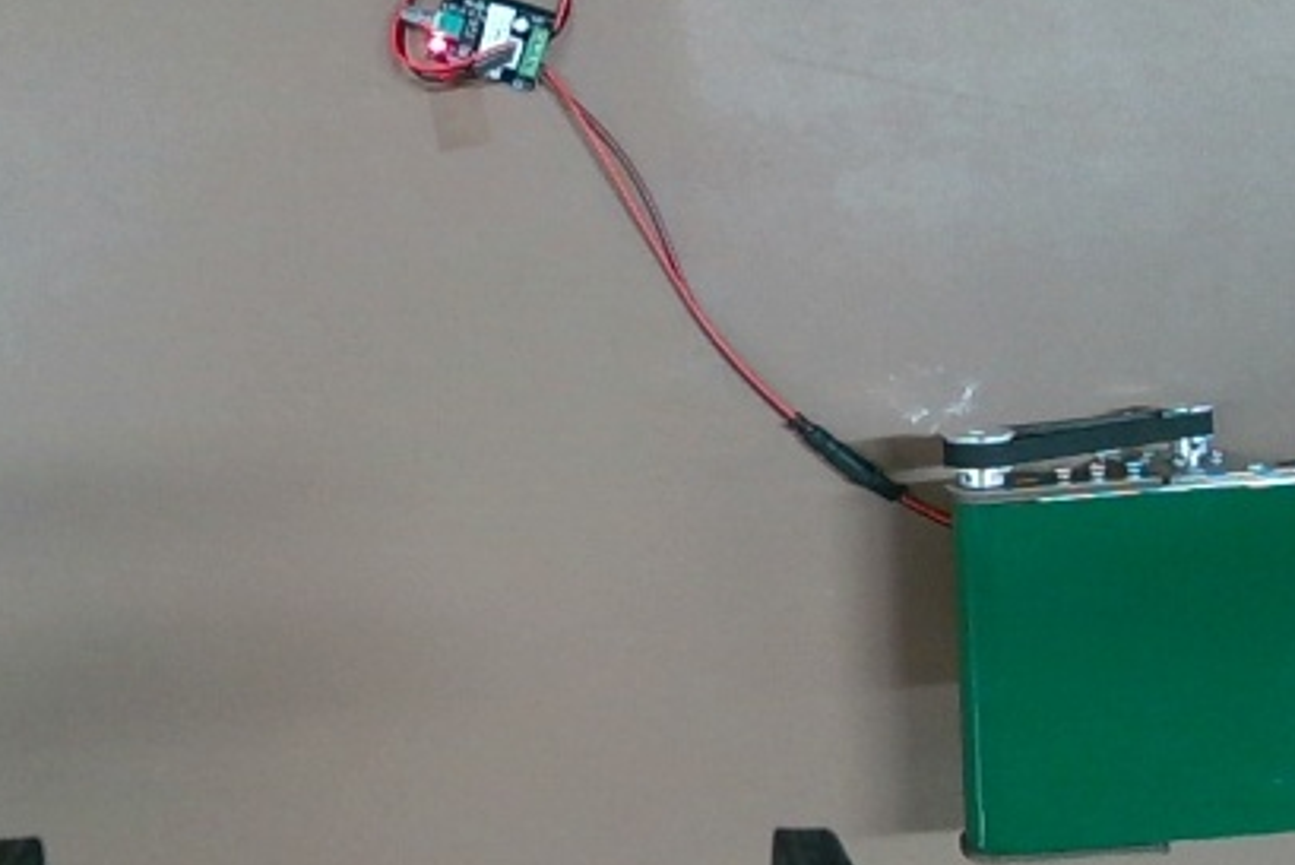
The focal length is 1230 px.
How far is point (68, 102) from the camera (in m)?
0.542
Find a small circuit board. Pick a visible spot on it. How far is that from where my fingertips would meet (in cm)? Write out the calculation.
Where the fingertips would meet: at (417, 861), depth ≈ 16.4 cm
Small circuit board: at (479, 20), depth ≈ 52.6 cm
Forward = object depth − fingertip depth = 52.6 − 16.4 = 36.2 cm
Right of the fingertips ≈ 0.4 cm
Down from the fingertips ≈ -22.4 cm
Straight-line distance = √(forward² + right² + down²) = √(36.2² + 0.4² + (-22.4)²) = 42.6 cm
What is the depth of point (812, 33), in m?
0.535
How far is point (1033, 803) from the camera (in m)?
0.500
